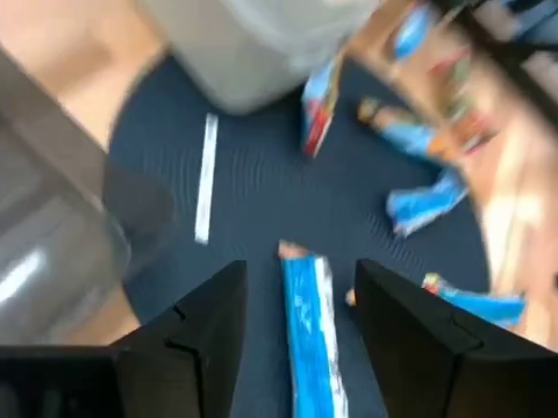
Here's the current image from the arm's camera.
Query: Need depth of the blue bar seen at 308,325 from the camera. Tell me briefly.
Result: 0.247 meters from the camera.
